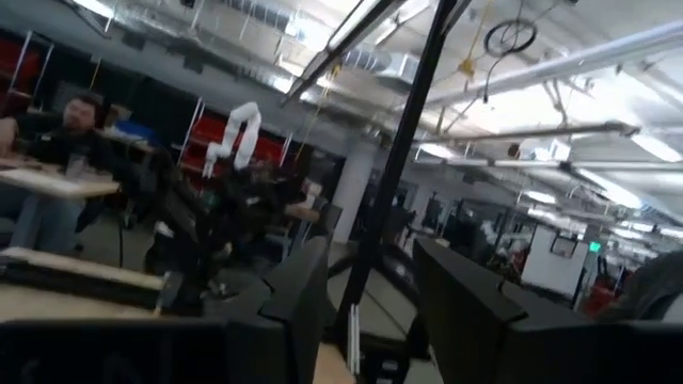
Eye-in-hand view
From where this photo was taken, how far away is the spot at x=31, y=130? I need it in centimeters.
About 213.2cm.
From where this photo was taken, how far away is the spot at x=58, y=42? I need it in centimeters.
About 390.0cm.
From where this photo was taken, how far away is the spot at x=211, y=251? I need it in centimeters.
About 73.6cm.
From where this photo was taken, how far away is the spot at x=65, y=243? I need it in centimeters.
About 255.6cm.
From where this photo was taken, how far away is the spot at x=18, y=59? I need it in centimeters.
About 363.9cm.
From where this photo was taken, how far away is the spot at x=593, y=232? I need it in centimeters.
About 467.5cm.
